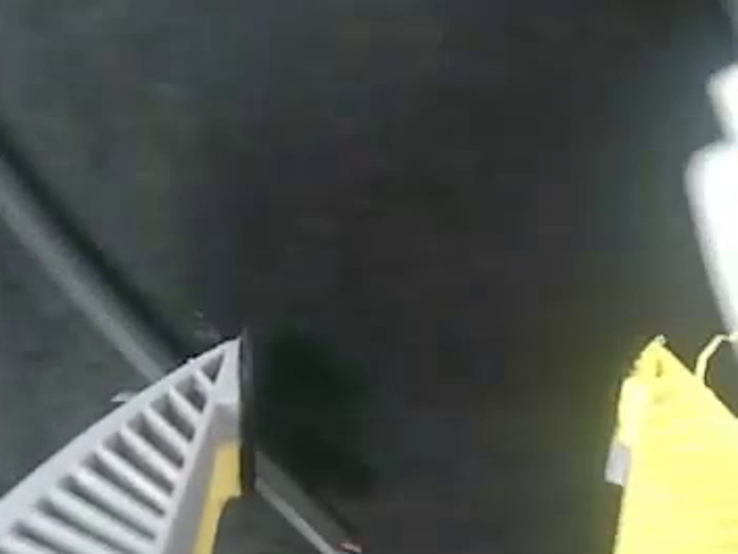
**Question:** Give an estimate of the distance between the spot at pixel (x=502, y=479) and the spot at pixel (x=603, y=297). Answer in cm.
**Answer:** 2.9

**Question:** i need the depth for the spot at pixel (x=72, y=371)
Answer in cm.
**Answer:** 12.9

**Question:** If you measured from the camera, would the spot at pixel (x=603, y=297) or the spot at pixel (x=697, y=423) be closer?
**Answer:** spot at pixel (x=697, y=423)

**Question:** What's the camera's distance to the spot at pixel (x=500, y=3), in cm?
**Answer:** 12.5

